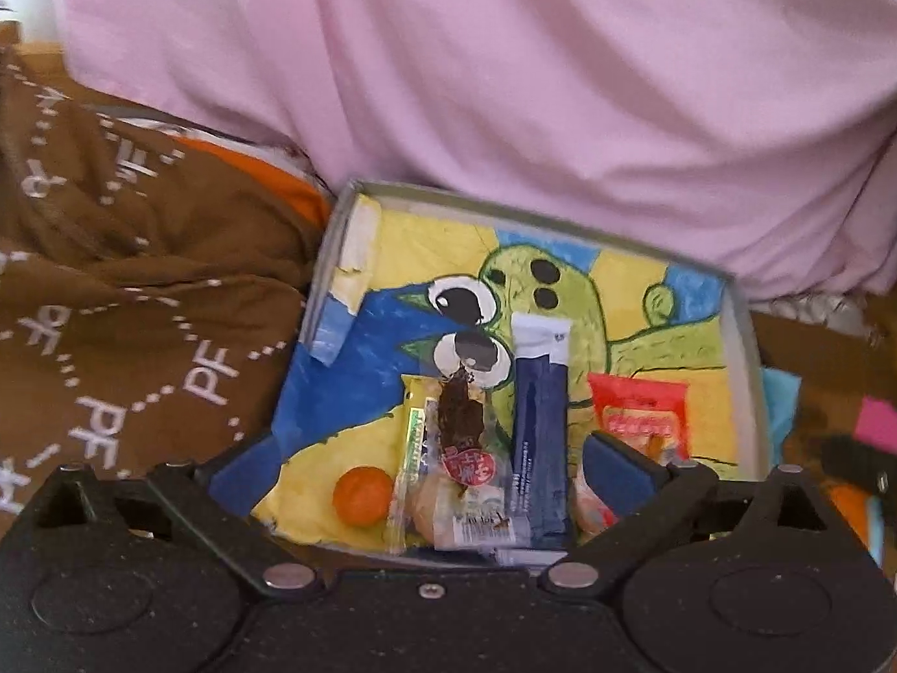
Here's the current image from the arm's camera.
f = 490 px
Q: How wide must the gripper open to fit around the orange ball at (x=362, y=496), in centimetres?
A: approximately 3.3 centimetres
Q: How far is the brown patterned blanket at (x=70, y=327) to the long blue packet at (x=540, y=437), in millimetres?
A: approximately 289 millimetres
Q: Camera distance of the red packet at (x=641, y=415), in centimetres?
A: approximately 28.8 centimetres
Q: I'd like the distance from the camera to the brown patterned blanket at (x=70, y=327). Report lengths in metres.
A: approximately 0.211 metres
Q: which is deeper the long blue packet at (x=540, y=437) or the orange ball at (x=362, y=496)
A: the long blue packet
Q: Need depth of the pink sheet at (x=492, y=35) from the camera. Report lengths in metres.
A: approximately 0.282 metres
